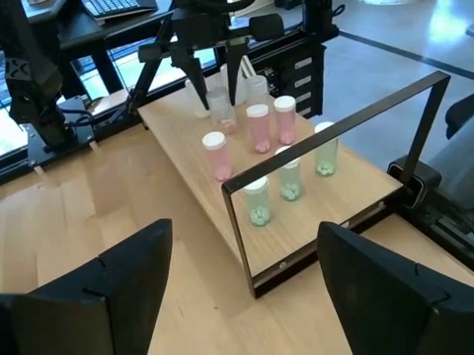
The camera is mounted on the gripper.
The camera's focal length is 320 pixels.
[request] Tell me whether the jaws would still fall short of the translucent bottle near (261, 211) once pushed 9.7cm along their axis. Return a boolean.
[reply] true
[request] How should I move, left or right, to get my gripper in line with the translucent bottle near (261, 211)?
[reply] right
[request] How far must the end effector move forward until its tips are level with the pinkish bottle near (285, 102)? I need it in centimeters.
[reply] around 31.2cm
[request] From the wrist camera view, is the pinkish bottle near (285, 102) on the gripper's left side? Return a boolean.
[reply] false
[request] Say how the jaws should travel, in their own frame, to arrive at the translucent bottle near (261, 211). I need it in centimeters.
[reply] right 3.6cm / down 9.4cm / forward 21.6cm
